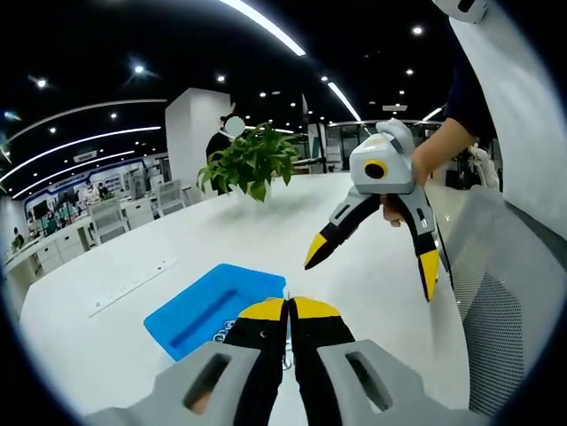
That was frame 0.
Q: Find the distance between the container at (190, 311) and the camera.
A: 21.7 centimetres
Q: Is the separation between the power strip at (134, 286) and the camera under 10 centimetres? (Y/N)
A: N
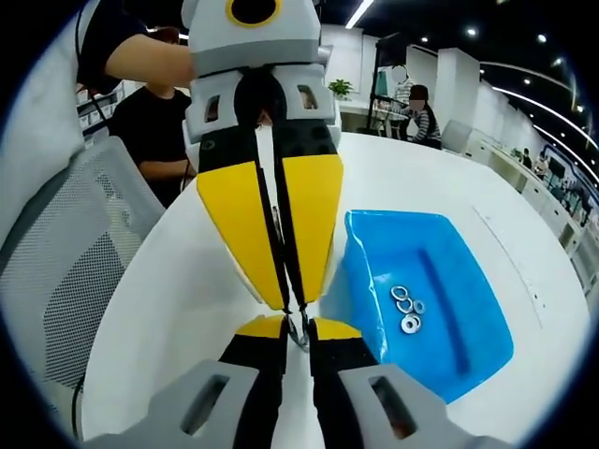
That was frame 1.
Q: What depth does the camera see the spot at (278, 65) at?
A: 8.9 centimetres
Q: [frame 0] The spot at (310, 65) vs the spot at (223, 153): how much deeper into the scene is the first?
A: 211.2 centimetres
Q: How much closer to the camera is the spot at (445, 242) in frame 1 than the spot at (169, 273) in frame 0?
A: 18.1 centimetres
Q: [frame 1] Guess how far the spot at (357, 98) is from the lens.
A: 354.7 centimetres
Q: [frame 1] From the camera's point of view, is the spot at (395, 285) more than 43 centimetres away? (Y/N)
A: N
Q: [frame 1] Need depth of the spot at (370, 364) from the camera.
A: 6.0 centimetres
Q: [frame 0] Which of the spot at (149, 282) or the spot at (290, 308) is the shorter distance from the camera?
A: the spot at (290, 308)
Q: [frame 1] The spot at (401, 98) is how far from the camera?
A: 145.7 centimetres
